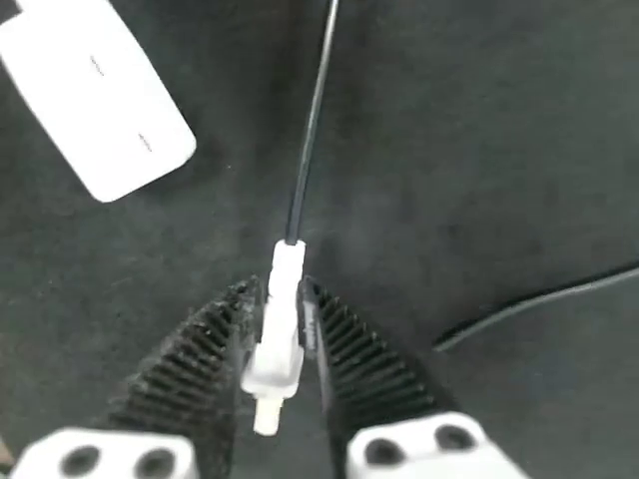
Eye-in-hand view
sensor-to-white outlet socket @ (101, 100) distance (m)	0.128
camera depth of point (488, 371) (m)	0.192
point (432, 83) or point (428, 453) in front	point (428, 453)
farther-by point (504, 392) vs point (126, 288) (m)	0.033
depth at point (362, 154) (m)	0.149
